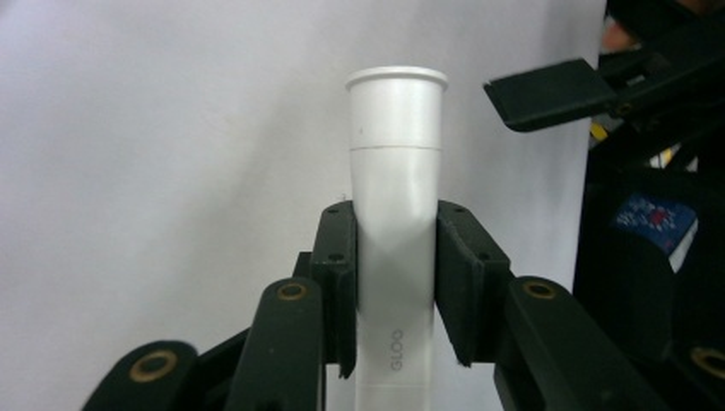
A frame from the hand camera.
Input: how far between the white glue stick at (397, 154) and the surface at (375, 113)
(Unit: centimeters)
Output: 1.0 centimetres
Input: What is the depth value of the white glue stick at (397, 154)?
(a) 16.7 centimetres (b) 3.8 centimetres (c) 1.8 centimetres (d) 8.0 centimetres
Output: d
Input: Compute the depth of the surface at (69, 362) in camera coordinates.
(a) 134.8 centimetres (b) 12.7 centimetres (c) 61.4 centimetres (d) 28.0 centimetres
Output: b
Input: So how far away from us is the surface at (176, 379) in this picture?
(a) 25.0 centimetres (b) 11.6 centimetres (c) 2.5 centimetres (d) 5.4 centimetres
Output: d
Input: how far between the surface at (578, 124) and the surface at (527, 86)
(a) 11.1 centimetres (b) 22.9 centimetres (c) 47.0 centimetres (d) 5.4 centimetres
Output: a
Input: By how much does the camera's distance to the surface at (578, 124) exceed its distance to the surface at (527, 86)?
(a) 2.9 centimetres (b) 8.6 centimetres (c) 5.0 centimetres
Output: b
